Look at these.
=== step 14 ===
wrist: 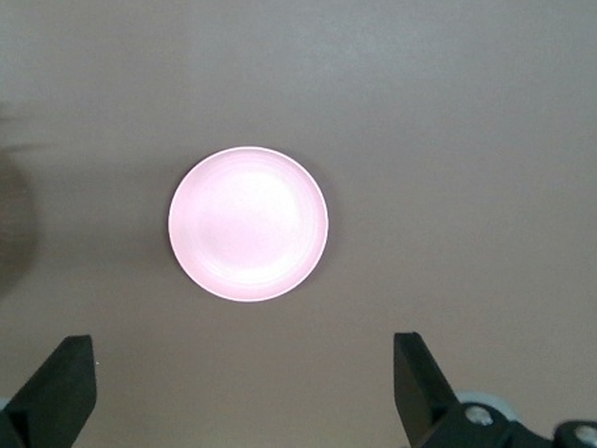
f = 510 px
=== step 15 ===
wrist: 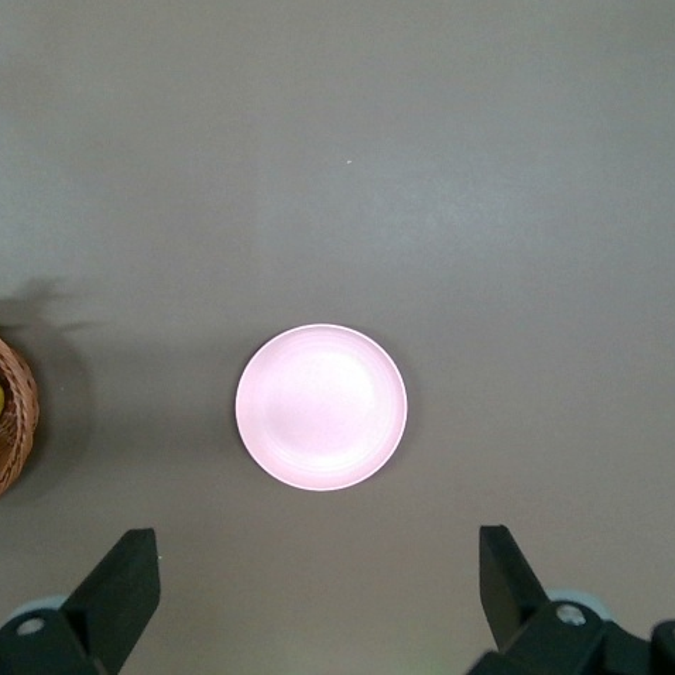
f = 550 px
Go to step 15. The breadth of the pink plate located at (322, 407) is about 0.199 meters.
